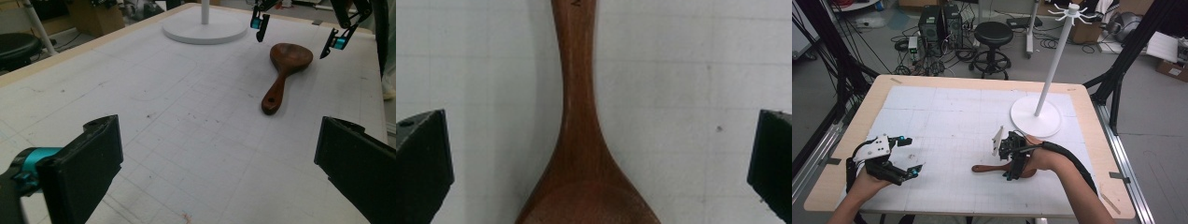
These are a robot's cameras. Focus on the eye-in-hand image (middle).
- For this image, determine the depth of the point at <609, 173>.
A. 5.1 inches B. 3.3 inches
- A
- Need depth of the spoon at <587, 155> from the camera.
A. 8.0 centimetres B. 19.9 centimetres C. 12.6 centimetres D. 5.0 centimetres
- C
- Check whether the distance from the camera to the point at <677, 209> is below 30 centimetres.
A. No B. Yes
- B
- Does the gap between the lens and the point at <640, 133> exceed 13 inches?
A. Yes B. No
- B
